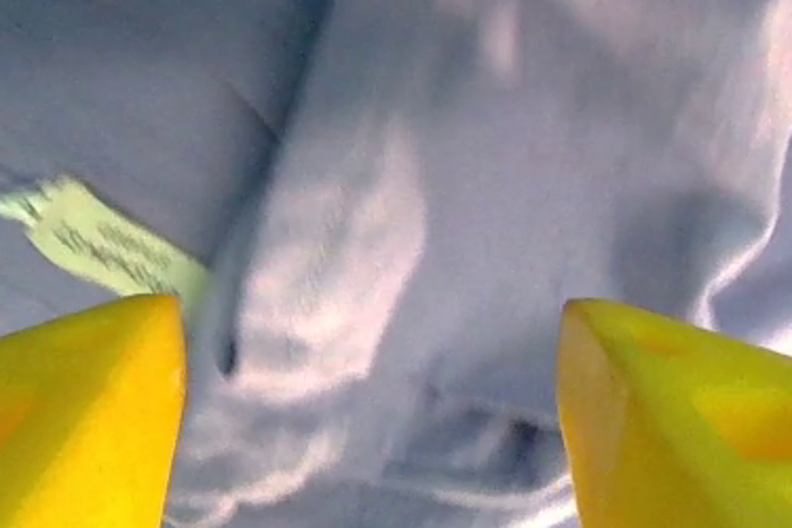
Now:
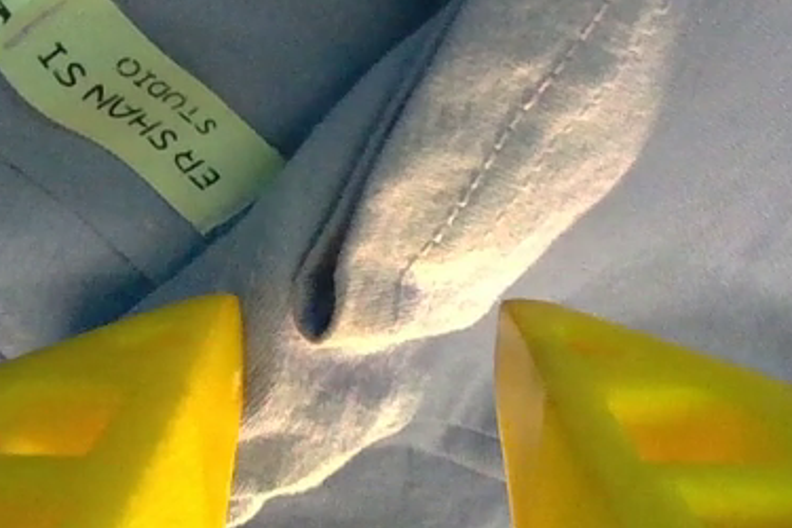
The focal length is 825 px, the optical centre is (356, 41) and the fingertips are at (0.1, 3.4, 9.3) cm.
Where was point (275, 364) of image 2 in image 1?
[211, 401]
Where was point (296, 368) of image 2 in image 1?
[229, 404]
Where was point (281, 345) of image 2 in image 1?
[213, 386]
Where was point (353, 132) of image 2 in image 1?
[236, 244]
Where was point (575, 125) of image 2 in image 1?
[374, 216]
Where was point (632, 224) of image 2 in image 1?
[461, 282]
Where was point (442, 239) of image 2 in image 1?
[310, 305]
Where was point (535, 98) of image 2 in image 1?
[335, 203]
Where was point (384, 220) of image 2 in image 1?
[262, 295]
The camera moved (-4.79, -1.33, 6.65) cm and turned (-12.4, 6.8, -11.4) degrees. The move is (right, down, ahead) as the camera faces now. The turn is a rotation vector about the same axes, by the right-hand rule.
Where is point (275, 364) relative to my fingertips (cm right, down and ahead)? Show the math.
Match in image 1: (211, 401)
Lens distortion: small
Without the rotation = (211, 401) rotated by (12.4, -6.8, 11.4) degrees = (71, 170)
Parallax in x = 71 - 275 = -204 px
Pixels from centre = 71 - 356 = -285 px
Depth = (focal length · move right - pixels from centre · move ahead) / parallax = (825 · (-4.79) - (-285) · 6.65) / (-204) = (-3951.75 - (-1895.25)) / (-204) = -2056.5 / (-204) = 10.1 cm
Right of the camera = (x - centre x) · depth / focal length = (275 - 356) · 10.1 / 825 = -1.0 cm
Down from the camera = (y - centre y) · depth / focal length = (364 - 41) · 10.1 / 825 = 4.0 cm
From the fingertips = (right, down, depth) - fingertips = (-1.0, 4.0, 10.1) - (0.1, 3.4, 9.3) = (-1.1, 0.6, 0.8) cm
Between the fingers? yes
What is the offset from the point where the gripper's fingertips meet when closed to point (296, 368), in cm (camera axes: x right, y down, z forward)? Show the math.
Match in image 1: (229, 404)
Lens distortion: small
Without the rotation = (229, 404) rotated by (12.4, -6.8, 11.4) degrees = (88, 175)
Parallax in x = 88 - 296 = -208 px
Pixels from centre = 88 - 356 = -268 px
Depth = (focal length · move right - pixels from centre · move ahead) / parallax = (825 · (-4.79) - (-268) · 6.65) / (-208) = (-3951.75 - (-1782.2)) / (-208) = -2169.55 / (-208) = 10.4 cm
Right of the camera = (x - centre x) · depth / focal length = (296 - 356) · 10.4 / 825 = -0.8 cm
Down from the camera = (y - centre y) · depth / focal length = (368 - 41) · 10.4 / 825 = 4.1 cm
From the fingertips = (right, down, depth) - fingertips = (-0.8, 4.1, 10.4) - (0.1, 3.4, 9.3) = (-0.9, 0.7, 1.1) cm
Between the fingers? maybe
